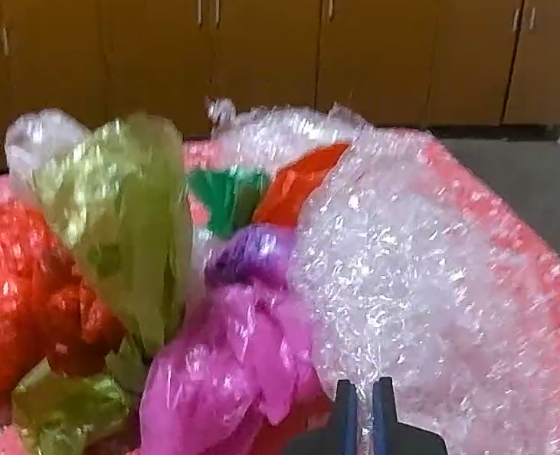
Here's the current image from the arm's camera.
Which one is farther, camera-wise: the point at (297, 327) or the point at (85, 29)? The point at (85, 29).
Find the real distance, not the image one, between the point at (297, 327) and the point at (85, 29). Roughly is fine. 5 feet.
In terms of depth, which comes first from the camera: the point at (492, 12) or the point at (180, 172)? The point at (180, 172).
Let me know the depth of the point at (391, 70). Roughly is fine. 5 feet.
